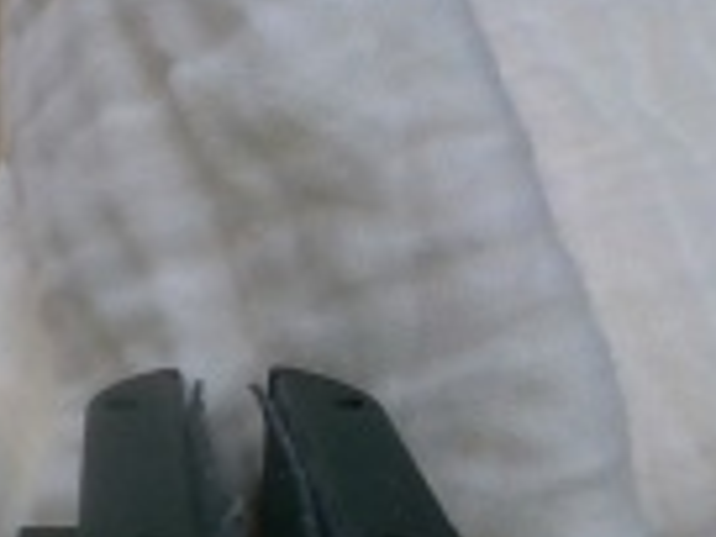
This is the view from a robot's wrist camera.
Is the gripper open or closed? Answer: The gripper is slightly open, with a narrow gap between its fingers.
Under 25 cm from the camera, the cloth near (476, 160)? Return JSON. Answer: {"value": true}
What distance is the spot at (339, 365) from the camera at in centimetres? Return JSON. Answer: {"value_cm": 10.7}
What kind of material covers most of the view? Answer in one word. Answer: Fabric
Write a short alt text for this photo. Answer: Dark gripper fingers over wrinkled pale cloth
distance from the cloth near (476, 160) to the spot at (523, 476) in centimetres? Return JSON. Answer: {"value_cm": 2.8}
